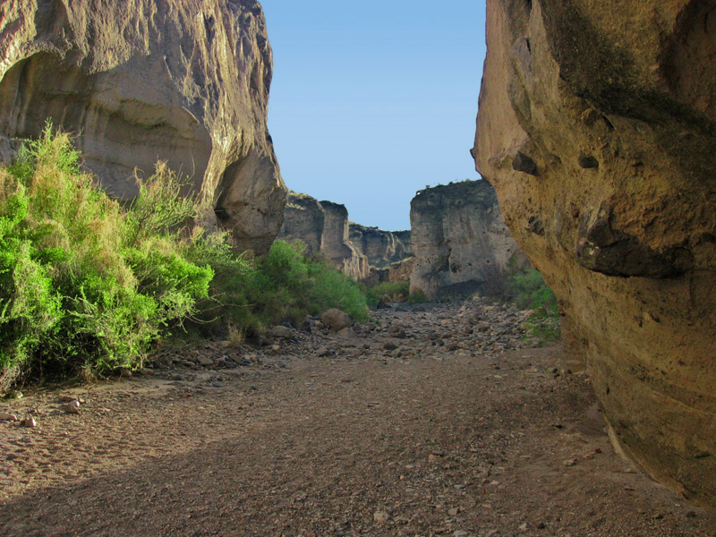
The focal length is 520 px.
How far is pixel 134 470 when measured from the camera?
3.74 metres

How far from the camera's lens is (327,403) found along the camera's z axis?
5984mm

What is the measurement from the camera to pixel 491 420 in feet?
16.6

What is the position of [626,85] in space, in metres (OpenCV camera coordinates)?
(1.04, -0.71, 2.01)

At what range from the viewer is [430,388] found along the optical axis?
6.59 metres

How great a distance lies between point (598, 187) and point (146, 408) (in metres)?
4.82

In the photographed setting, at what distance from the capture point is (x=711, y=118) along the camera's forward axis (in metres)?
1.89

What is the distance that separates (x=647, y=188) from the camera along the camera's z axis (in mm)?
2482

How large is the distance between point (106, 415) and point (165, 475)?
188 centimetres

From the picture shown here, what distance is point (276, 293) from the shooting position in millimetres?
12719

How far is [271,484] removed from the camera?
3.45 metres

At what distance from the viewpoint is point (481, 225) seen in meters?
28.9

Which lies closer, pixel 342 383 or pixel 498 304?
pixel 342 383

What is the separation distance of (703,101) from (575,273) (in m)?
2.35

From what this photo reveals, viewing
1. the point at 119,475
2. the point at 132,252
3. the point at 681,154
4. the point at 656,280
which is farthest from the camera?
the point at 132,252

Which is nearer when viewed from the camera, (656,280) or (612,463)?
(656,280)

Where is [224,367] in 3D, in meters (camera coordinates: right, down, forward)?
(-2.08, 1.54, 8.10)

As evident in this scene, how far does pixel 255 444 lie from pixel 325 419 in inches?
38.9

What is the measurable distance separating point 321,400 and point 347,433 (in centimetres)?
153

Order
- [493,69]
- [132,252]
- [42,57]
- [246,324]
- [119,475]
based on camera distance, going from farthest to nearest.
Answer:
[246,324], [42,57], [132,252], [493,69], [119,475]

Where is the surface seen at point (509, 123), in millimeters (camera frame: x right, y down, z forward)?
(1472, -1403, 5051)

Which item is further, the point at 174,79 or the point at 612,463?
the point at 174,79

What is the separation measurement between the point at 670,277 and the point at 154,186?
7788mm
